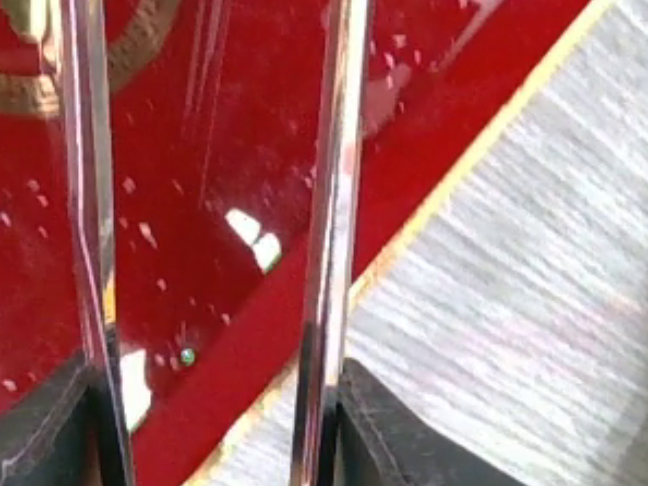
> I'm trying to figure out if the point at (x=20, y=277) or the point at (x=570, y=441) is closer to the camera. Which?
the point at (x=20, y=277)
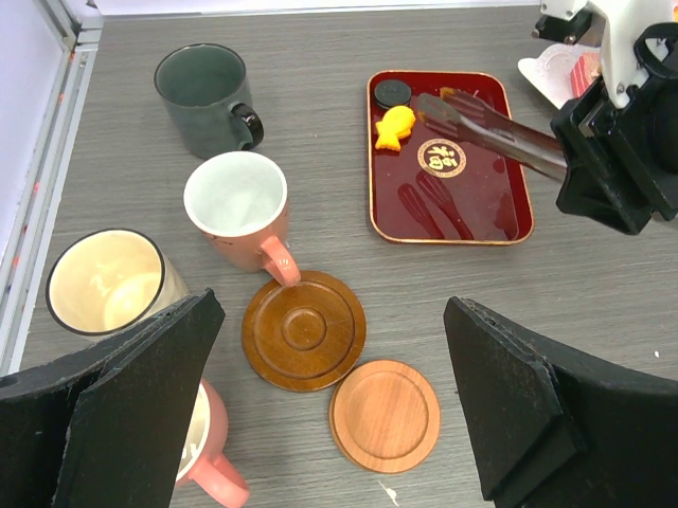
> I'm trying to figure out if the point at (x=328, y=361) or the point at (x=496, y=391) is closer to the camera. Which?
the point at (x=496, y=391)
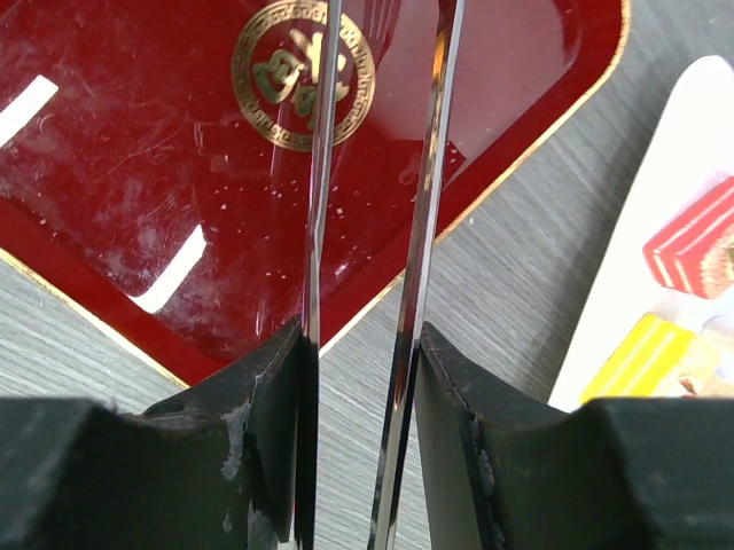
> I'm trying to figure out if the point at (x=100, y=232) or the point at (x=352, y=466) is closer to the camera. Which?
the point at (x=100, y=232)
